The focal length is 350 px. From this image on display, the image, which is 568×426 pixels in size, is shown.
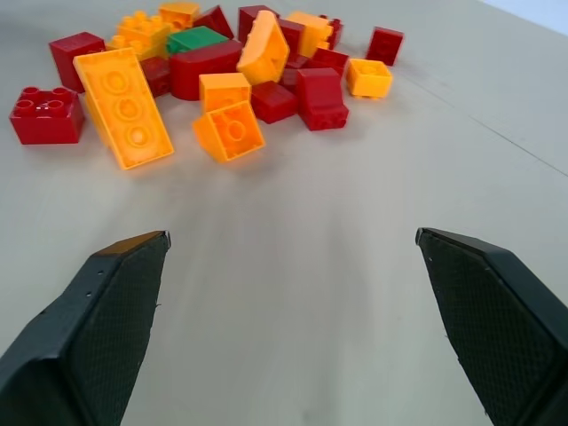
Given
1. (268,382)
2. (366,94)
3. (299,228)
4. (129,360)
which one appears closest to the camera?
(129,360)

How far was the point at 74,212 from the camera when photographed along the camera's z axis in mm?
185

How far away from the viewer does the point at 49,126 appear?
20.3 centimetres

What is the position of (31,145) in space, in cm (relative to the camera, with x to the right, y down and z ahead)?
(-15.4, -4.2, 21.6)

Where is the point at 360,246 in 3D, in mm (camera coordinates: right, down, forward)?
(47, 19, 199)

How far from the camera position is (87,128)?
235mm

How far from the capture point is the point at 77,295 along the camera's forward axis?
64mm

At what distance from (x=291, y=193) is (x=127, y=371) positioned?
0.16 m

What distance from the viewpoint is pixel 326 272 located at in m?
0.18

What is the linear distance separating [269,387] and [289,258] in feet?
0.21

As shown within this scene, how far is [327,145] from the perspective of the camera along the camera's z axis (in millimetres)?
256

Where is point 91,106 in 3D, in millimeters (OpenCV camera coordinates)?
(-107, -61, 199)

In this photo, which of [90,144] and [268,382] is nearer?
[268,382]

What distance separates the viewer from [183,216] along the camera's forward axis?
0.20 meters

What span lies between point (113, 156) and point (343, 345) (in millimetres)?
174

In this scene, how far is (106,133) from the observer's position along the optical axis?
198 millimetres

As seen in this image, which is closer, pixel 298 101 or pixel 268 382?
pixel 268 382

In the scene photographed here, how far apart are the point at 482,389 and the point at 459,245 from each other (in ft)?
0.10

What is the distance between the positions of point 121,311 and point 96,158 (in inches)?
6.89

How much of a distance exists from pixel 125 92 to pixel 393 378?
0.668ft

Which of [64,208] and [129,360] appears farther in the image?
[64,208]

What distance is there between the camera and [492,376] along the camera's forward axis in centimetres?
7.0

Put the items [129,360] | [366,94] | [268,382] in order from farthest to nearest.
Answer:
[366,94], [268,382], [129,360]
